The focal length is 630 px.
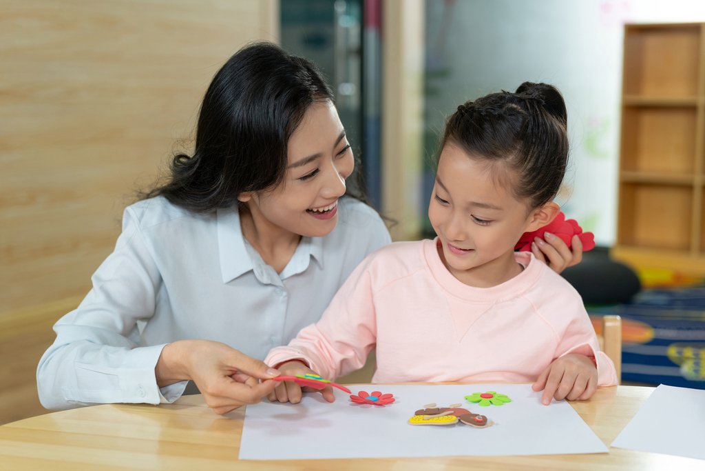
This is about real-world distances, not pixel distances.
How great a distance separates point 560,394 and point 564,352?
0.46 feet

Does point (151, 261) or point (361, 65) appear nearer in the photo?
point (151, 261)

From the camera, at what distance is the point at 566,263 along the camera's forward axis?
114 cm

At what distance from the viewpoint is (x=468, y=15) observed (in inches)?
175

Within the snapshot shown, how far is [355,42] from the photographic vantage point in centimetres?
438

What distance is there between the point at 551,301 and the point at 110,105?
223cm

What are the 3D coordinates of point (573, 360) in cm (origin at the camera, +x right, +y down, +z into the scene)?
(33, 19, 94)

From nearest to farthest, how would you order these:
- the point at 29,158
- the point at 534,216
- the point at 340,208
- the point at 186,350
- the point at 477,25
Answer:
the point at 186,350
the point at 534,216
the point at 340,208
the point at 29,158
the point at 477,25

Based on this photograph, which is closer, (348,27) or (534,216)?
(534,216)

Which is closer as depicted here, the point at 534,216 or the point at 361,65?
the point at 534,216

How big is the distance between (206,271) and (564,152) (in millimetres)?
667

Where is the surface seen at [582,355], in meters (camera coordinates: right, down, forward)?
(0.36, 0.19, 0.98)

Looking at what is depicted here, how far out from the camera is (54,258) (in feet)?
8.34

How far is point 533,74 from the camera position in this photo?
4277mm

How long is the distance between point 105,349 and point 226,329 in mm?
291

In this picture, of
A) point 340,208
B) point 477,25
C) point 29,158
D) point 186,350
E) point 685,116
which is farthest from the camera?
point 477,25

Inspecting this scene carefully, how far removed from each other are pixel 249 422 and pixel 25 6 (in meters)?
2.16

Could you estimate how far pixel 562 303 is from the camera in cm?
103

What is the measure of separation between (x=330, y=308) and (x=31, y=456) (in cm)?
52

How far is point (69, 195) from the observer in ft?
8.41

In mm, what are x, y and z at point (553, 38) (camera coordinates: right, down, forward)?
(1331, -1301, 4184)

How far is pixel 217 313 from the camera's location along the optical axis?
1.19 metres

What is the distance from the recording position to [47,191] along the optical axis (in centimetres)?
247
